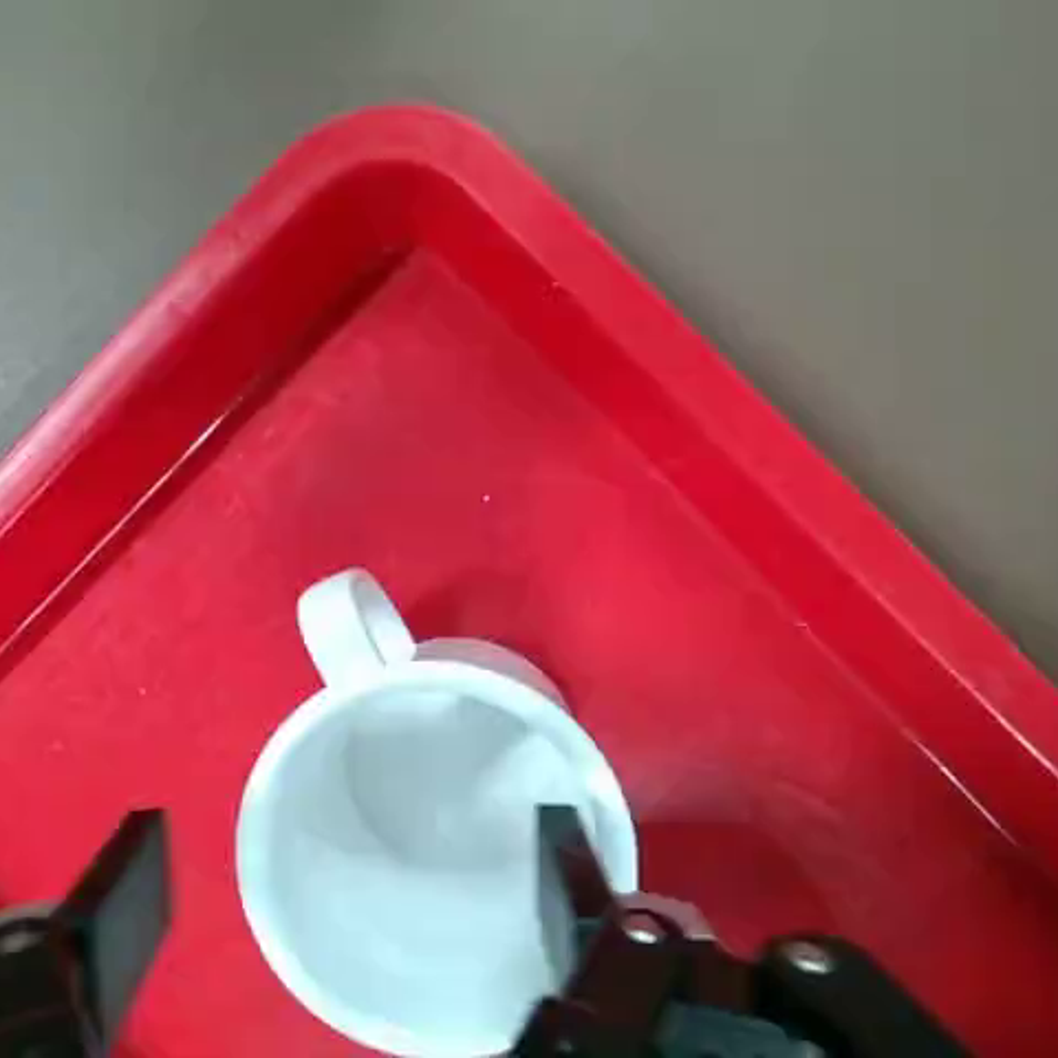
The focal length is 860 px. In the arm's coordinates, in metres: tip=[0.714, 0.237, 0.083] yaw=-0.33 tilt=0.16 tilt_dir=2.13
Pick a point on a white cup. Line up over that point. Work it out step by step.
White cup: at (435, 847)
Where the gripper would land: (395, 755)
Offset right in the image ≈ 0.010 m
Offset up in the image ≈ -0.021 m
Image right, in the arm's axes = (cos(yaw), sin(yaw)) = (cos(-0.33), sin(-0.33)) = (0.946, -0.324)
Image up, in the arm's axes = (-sin(yaw), cos(yaw)) = (0.324, 0.946)
Move = offset right * image right + offset up * image up = 0.010 * (0.946, -0.324) + (-0.021) * (0.324, 0.946) = (0.003, -0.023) m
Goal = tip + move = (0.714, 0.237) + (0.003, -0.023) = (0.717, 0.214) m
Distance to move = sqrt(0.003^2 + (-0.023)^2) = 0.023 m
Lined up already (within 0.02 m)? 0.023 >= 0.02, so no
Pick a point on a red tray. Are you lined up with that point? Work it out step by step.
Red tray: at (95, 574)
Where the gripper would land: (395, 755)
Offset right in the image ≈ -0.088 m
Offset up in the image ≈ 0.042 m
Image right, in the arm's axes = (cos(yaw), sin(yaw)) = (cos(-0.33), sin(-0.33)) = (0.946, -0.324)
Image up, in the arm's axes = (-sin(yaw), cos(yaw)) = (0.324, 0.946)
Move = offset right * image right + offset up * image up = -0.088 * (0.946, -0.324) + 0.042 * (0.324, 0.946) = (-0.070, 0.068) m
Goal = tip + move = (0.714, 0.237) + (-0.070, 0.068) = (0.644, 0.305) m
Distance to move = sqrt((-0.070)^2 + 0.068^2) = 0.098 m
Lined up (within 0.02 m)? 0.098 >= 0.02, so no
